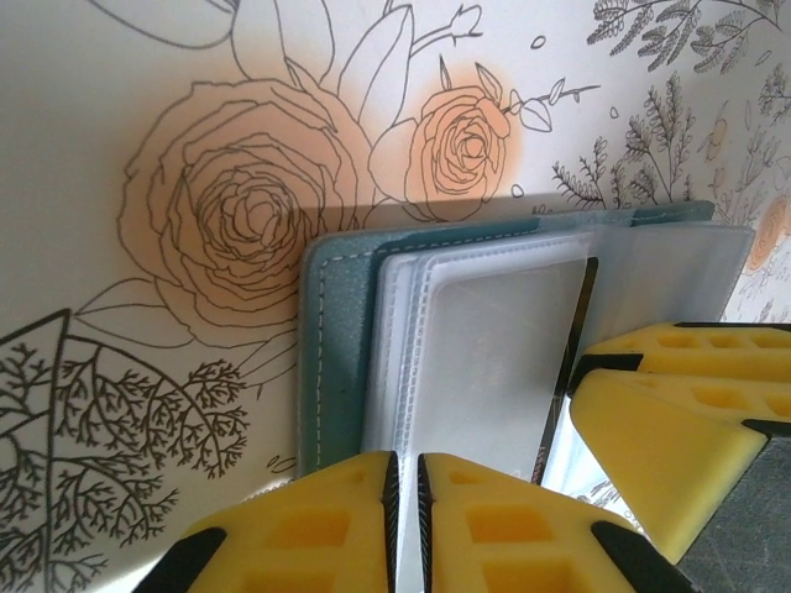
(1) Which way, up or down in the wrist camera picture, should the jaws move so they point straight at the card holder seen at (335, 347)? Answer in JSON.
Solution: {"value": "up"}
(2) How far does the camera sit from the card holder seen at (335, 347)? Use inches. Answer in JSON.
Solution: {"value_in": 3.4}
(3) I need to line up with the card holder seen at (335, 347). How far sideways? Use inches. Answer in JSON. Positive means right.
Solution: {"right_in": -0.5}
